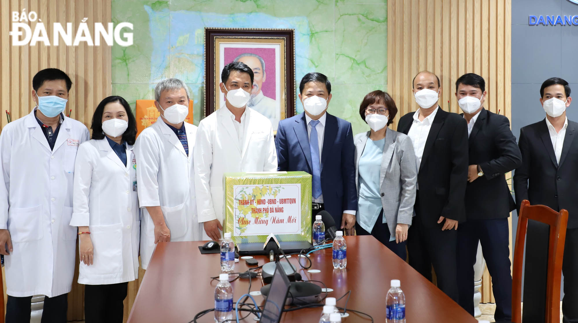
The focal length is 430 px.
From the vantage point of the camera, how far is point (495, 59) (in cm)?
420

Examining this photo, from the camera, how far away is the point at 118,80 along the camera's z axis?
155 inches

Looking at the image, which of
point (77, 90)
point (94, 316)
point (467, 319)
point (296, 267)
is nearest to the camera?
point (467, 319)

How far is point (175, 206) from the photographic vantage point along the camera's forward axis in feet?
10.1

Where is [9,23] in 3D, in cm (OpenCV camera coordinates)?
(-242, -119, 373)

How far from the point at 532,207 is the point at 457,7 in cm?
281

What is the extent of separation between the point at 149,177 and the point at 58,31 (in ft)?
6.06

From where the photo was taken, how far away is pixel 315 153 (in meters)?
3.16

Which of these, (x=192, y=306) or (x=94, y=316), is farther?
(x=94, y=316)

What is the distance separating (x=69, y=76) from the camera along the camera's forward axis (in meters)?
3.84

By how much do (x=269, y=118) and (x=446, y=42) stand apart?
1.87m

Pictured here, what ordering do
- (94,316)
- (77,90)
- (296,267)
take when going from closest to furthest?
(296,267) < (94,316) < (77,90)

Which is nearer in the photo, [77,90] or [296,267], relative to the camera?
[296,267]

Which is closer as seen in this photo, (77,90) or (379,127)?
(379,127)

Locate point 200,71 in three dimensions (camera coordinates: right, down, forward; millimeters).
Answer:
(-814, -830, 3996)

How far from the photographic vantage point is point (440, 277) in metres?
3.11

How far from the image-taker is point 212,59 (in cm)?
395

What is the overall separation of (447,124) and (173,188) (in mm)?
2034

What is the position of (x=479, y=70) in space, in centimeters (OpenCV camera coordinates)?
(186, -88, 421)

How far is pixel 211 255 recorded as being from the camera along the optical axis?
2168mm

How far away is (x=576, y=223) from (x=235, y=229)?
8.89 ft

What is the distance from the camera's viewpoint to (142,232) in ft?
10.2

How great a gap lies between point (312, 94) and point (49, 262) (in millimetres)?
2152
